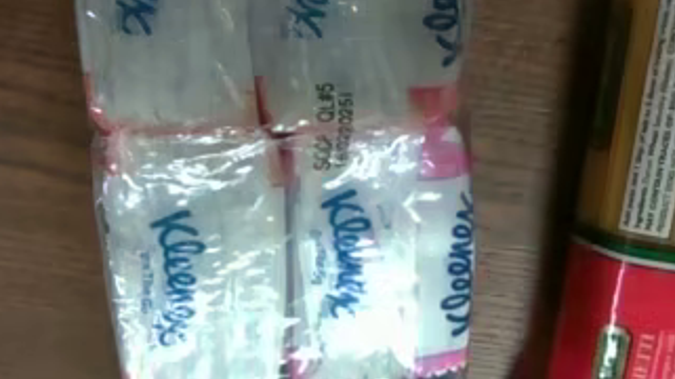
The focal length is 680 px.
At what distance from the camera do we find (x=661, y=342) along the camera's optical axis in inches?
6.12

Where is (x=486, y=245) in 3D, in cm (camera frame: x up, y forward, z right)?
(-1.5, 18.6, 4.1)

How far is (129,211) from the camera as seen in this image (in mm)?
117

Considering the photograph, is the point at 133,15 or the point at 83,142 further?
the point at 83,142

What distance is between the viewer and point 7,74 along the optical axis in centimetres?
18.7

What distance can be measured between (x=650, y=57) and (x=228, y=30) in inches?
3.70

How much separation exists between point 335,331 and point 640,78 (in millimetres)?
88

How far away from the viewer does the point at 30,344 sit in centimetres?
20.4

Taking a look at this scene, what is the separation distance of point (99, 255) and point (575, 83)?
0.138m

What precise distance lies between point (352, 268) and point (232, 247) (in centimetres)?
2.2

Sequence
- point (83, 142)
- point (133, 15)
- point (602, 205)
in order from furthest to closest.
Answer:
point (83, 142), point (602, 205), point (133, 15)

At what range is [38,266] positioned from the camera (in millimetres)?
198

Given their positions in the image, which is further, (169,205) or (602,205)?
(602,205)

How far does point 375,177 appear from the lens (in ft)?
0.396

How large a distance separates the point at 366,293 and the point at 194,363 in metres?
0.034

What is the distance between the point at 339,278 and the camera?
12.6 cm

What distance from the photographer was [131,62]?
110 mm

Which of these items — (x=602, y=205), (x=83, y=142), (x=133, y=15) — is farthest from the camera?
(x=83, y=142)

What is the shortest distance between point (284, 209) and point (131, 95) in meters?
0.031

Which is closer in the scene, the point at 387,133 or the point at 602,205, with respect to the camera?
the point at 387,133

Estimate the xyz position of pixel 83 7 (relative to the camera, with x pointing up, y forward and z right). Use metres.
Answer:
(0.028, 0.109, -0.039)

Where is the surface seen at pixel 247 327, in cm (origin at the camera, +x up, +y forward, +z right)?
(-2.5, 12.4, -1.6)

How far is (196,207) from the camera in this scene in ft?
0.383
